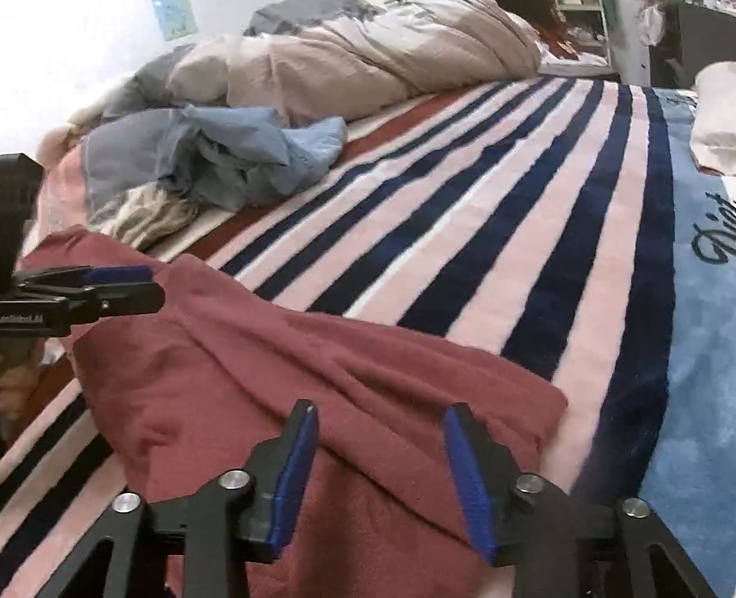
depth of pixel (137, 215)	41 cm
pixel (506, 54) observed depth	70 cm
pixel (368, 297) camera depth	26 cm
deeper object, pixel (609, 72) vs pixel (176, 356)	pixel (609, 72)
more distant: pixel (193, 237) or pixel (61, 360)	pixel (193, 237)
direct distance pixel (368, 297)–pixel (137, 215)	36 cm
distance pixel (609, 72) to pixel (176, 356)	180 cm
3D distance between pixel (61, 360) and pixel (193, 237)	23 cm
